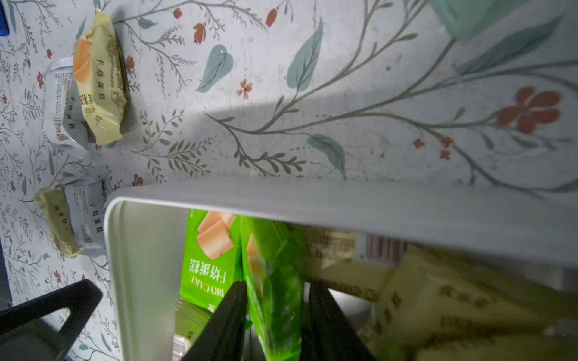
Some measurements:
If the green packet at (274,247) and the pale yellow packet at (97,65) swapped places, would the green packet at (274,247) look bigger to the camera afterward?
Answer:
No.
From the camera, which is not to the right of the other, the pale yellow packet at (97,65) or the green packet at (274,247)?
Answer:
The pale yellow packet.
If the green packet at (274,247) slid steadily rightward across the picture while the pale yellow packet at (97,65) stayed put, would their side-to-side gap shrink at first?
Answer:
No.
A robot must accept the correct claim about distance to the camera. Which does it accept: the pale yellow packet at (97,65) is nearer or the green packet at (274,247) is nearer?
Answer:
The green packet is nearer.
